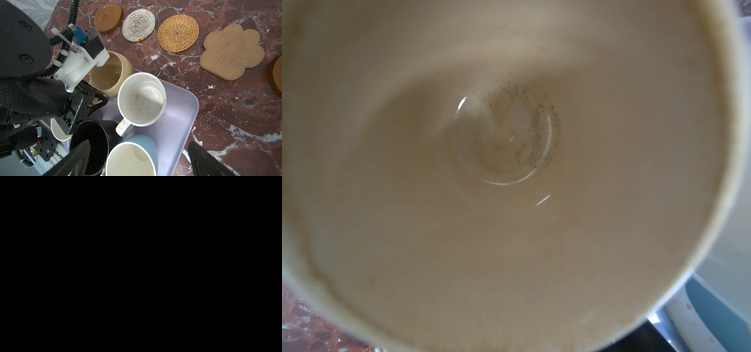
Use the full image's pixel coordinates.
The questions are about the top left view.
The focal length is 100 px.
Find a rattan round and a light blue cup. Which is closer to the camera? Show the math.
Rattan round: at (177, 33), depth ≈ 27.4 cm
Light blue cup: at (132, 158), depth ≈ 21.1 cm
Comparison: 21.1 < 27.4
Closer to the camera: light blue cup
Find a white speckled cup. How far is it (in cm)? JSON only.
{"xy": [142, 99], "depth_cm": 26.9}
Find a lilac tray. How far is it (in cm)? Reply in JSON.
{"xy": [175, 121], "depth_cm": 23.9}
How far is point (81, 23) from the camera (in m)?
0.400
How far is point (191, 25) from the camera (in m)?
0.266
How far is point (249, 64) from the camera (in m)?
0.215
